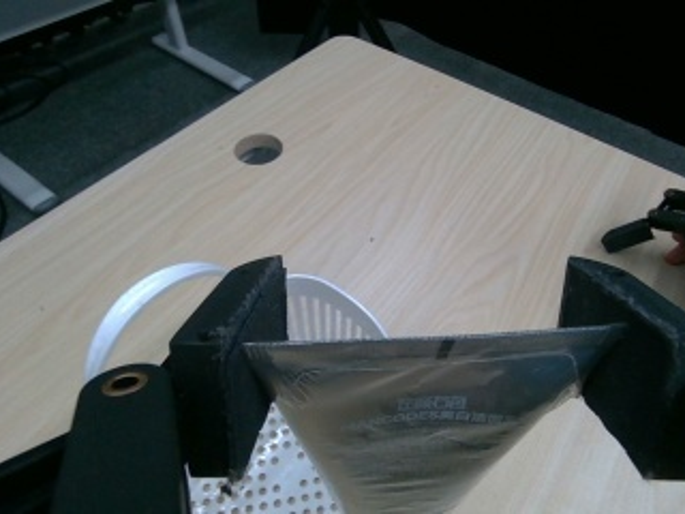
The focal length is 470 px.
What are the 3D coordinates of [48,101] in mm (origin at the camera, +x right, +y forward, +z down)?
(-993, 1660, -527)

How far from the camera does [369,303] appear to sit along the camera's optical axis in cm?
38.0

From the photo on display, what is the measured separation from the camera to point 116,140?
1.541 meters

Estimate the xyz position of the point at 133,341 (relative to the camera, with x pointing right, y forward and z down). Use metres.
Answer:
(-0.155, 0.363, 0.064)

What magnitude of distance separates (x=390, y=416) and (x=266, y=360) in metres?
0.023

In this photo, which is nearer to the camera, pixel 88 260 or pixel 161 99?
pixel 88 260

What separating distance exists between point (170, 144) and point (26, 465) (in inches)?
18.82

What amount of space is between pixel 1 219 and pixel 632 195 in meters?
1.516

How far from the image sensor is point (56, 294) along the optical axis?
389 millimetres

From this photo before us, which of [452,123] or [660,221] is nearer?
[660,221]

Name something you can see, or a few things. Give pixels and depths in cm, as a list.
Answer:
- pouch [433,412]: 7.5 cm
- basket [298,472]: 29.9 cm

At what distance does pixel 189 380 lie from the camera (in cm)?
7.1

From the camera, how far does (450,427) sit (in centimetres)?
7.9

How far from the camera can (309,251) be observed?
0.413 metres

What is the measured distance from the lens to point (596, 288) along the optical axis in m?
0.085

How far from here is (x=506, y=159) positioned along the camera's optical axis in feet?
1.595

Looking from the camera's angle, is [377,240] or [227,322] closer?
[227,322]

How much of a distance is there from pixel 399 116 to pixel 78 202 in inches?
13.27
